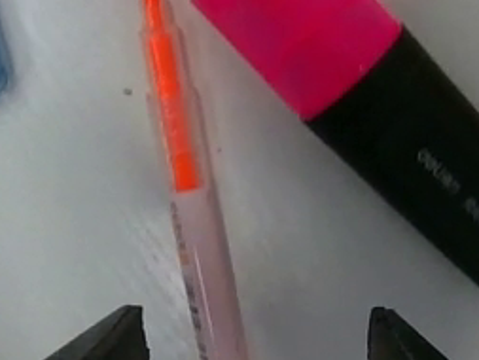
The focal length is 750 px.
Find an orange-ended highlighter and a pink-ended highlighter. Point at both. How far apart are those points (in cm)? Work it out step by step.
Orange-ended highlighter: at (177, 112), depth ≈ 15.6 cm
Pink-ended highlighter: at (286, 2), depth ≈ 13.6 cm
Gap across the image ≈ 2.8 cm
Depth gap = 15.6 − 13.6 = 2.0 cm
Total distance = √(gap across the image² + depth gap²) = √(2.8² + 2.0²) = 3.4 cm
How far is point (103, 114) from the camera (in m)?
0.16
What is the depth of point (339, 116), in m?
0.14
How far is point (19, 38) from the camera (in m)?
0.15
